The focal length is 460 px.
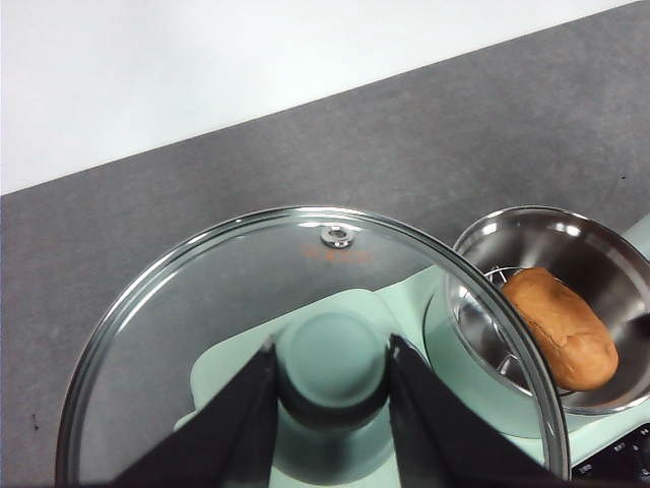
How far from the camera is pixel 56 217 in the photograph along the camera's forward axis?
1.712ft

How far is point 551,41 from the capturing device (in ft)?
2.35

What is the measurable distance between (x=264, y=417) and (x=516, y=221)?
0.30 meters

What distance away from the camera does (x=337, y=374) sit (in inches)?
4.35

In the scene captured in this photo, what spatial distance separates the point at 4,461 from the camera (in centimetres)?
38.4

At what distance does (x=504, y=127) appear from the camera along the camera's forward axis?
612 mm

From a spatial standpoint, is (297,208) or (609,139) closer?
(297,208)

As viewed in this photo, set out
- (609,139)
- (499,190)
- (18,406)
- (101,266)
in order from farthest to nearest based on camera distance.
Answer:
(609,139)
(499,190)
(101,266)
(18,406)

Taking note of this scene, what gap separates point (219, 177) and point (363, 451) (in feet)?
1.58

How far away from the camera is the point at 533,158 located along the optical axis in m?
0.58

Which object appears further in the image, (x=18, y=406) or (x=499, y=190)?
(x=499, y=190)

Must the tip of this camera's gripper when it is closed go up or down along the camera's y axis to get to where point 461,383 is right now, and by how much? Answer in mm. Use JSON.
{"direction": "down", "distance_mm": 61}

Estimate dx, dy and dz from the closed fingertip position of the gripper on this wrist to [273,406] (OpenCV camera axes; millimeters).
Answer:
(-15, 9, -13)

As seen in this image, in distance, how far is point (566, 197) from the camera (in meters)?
0.55

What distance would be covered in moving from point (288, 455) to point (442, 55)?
679 mm

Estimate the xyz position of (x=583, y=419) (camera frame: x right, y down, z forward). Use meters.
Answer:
(0.164, 0.114, 0.303)

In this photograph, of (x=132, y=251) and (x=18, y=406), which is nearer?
(x=18, y=406)

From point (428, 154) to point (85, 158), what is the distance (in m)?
0.41

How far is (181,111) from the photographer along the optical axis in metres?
0.56

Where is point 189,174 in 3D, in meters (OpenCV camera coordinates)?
(-0.174, -0.085, 0.561)

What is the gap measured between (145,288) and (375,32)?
0.53 meters

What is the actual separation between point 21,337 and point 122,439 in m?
0.38

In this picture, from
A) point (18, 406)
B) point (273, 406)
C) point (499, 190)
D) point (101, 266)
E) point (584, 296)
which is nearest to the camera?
point (273, 406)

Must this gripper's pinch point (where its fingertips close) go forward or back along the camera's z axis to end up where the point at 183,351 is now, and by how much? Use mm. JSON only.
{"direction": "forward", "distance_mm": 44}

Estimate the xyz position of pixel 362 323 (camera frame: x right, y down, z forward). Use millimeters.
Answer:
(8, 20, 119)

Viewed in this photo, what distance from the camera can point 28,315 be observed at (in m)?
0.46

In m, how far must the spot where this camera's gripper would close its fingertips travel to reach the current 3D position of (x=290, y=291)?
0.07
